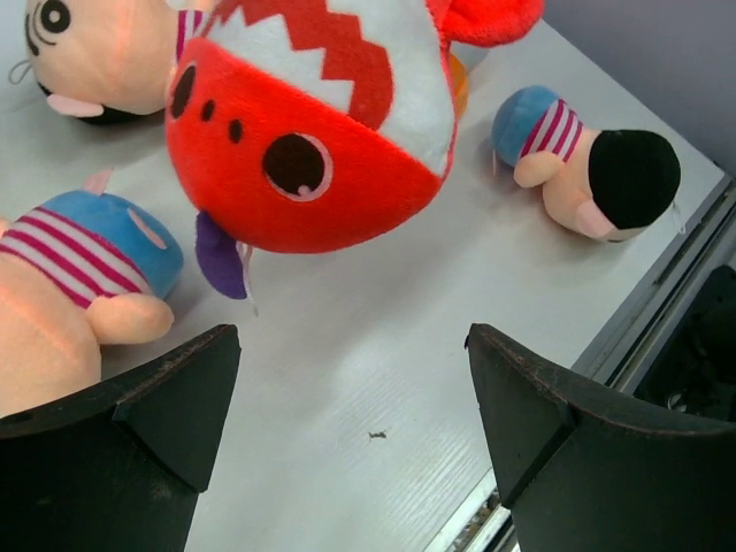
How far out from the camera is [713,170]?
0.54 m

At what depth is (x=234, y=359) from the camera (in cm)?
14.8

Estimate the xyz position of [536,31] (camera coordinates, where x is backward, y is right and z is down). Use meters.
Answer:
(-0.571, 0.212, -0.321)

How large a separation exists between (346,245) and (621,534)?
13.6 cm

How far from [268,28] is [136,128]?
0.28m

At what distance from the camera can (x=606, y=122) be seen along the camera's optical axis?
1.715 ft

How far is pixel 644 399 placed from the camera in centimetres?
36.5

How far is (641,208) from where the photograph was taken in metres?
0.36

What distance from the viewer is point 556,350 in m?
0.37

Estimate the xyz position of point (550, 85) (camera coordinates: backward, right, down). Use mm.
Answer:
(-527, 211, -232)

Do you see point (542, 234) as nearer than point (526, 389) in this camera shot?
No

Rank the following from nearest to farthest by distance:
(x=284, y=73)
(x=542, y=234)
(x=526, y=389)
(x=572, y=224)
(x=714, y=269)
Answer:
(x=526, y=389)
(x=284, y=73)
(x=572, y=224)
(x=542, y=234)
(x=714, y=269)

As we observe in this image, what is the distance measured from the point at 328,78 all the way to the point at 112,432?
0.12 meters

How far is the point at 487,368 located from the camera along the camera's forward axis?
0.430 feet

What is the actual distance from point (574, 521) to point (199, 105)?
0.15 meters

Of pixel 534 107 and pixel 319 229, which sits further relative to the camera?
pixel 534 107

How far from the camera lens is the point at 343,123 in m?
0.14

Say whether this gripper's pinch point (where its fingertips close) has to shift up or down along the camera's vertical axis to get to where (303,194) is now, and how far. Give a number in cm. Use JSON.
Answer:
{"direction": "up", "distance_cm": 4.7}

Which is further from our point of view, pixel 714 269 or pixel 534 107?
pixel 714 269

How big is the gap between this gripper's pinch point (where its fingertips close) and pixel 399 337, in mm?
197

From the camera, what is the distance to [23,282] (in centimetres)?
21.7

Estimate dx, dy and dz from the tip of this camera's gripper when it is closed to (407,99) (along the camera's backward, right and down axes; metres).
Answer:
(-0.004, 0.018, -0.079)

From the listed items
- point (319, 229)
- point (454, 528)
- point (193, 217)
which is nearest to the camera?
point (319, 229)

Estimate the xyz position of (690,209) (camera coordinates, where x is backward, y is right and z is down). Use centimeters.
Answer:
(-49.1, 35.2, -8.0)

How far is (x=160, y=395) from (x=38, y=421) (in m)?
0.03

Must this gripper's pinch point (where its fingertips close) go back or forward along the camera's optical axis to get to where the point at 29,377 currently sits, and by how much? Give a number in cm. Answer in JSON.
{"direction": "forward", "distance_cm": 5.2}

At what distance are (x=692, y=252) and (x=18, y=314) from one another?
1.849 ft
